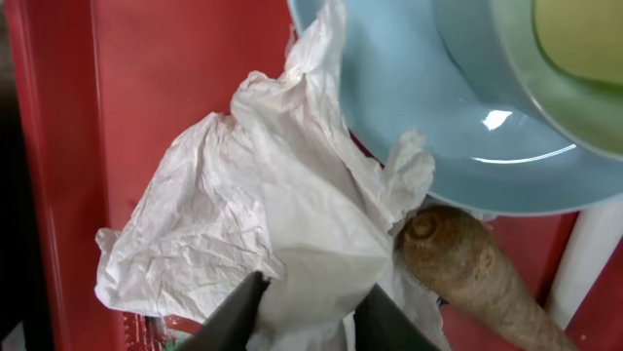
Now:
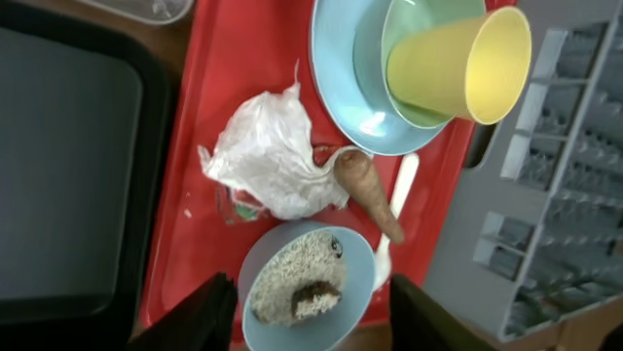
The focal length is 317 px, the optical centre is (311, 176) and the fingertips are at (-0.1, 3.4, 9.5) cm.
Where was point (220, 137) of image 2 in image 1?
[131, 219]
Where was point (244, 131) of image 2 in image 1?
[167, 202]
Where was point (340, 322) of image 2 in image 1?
out of view
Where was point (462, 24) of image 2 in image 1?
out of view
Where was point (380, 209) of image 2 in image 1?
[516, 330]
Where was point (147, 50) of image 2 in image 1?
out of view
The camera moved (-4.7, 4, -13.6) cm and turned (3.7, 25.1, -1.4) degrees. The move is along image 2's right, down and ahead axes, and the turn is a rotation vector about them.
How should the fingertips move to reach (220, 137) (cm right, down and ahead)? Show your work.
Same point in image 1: (131, 219)
Lens distortion: small
Corrected for the turn = (131, 219) rotated by (-3.7, -25.1, 1.4) degrees = (-145, 259)
Shift in x = -145 − 220 = -365 px
Pixels from centre = -145 − 311 = -456 px
Depth = (focal length × move right − pixels from centre × move ahead) ÷ shift = (317 × (-4.7) − (-456) × (-13.6)) ÷ (-365) = (-1489.9 − 6201.6) ÷ (-365) = -7691.5 ÷ (-365) = 21.1 cm
Right of the camera = (x − centre x) × depth ÷ focal length = (220 − 311) × 21.1 ÷ 317 = -6.1 cm
Down from the camera = (y − centre y) × depth ÷ focal length = (137 − 176) × 21.1 ÷ 317 = -2.6 cm
From the fingertips = (right, down, depth) − fingertips = (-6.1, -2.6, 21.1) − (-0.1, 3.4, 9.5) = (-6.0, -6.0, 11.6) cm
Would closing now pinch that exact spot? no
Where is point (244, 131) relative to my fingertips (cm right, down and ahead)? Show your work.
Same point in image 1: (167, 202)
Lens distortion: small
Corrected for the turn = (167, 202) rotated by (-3.7, -25.1, 1.4) degrees = (-65, 231)
Shift in x = -65 − 244 = -309 px
Pixels from centre = -65 − 311 = -376 px
Depth = (focal length × move right − pixels from centre × move ahead) ÷ shift = (317 × (-4.7) − (-376) × (-13.6)) ÷ (-309) = (-1489.9 − 5113.6) ÷ (-309) = -6603.5 ÷ (-309) = 21.4 cm
Right of the camera = (x − centre x) × depth ÷ focal length = (244 − 311) × 21.4 ÷ 317 = -4.5 cm
Down from the camera = (y − centre y) × depth ÷ focal length = (131 − 176) × 21.4 ÷ 317 = -3.0 cm
From the fingertips = (right, down, depth) − fingertips = (-4.5, -3.0, 21.4) − (-0.1, 3.4, 9.5) = (-4.4, -6.4, 11.9) cm
Would closing now pinch that exact spot? no
